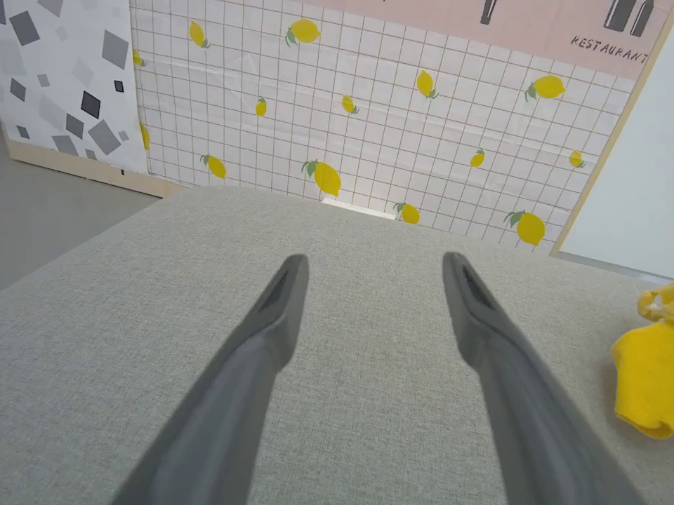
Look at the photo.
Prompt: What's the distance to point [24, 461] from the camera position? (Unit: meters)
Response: 0.178 meters

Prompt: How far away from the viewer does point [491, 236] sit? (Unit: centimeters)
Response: 92.2 centimeters

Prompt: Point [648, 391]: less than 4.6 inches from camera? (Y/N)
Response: N

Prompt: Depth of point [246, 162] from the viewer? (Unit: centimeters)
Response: 99.2 centimeters

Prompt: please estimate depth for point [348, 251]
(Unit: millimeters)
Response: 362 millimeters

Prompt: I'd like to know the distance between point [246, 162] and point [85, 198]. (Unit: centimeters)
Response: 53.1 centimeters

